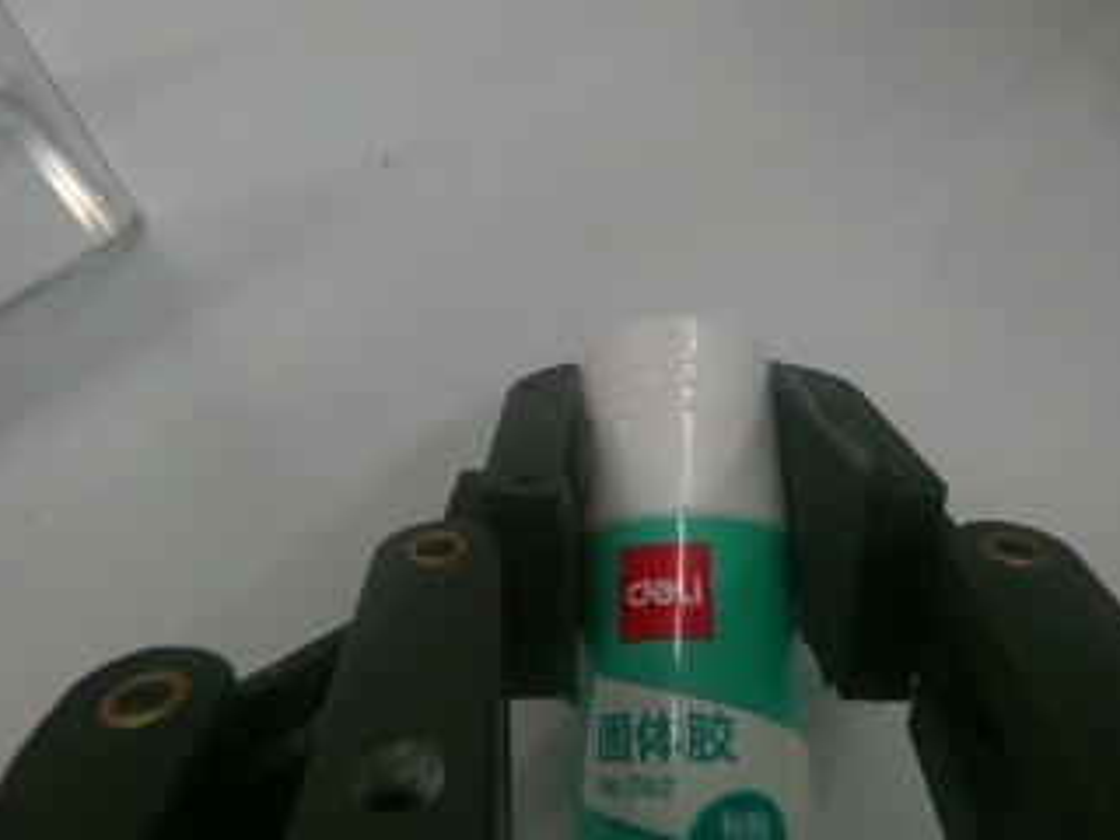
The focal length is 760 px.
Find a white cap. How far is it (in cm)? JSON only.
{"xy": [684, 446], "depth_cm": 8.0}
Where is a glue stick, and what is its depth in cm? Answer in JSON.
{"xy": [694, 705], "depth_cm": 6.8}
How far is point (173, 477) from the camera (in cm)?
11.5
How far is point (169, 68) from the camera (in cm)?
16.1
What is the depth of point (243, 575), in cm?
10.8
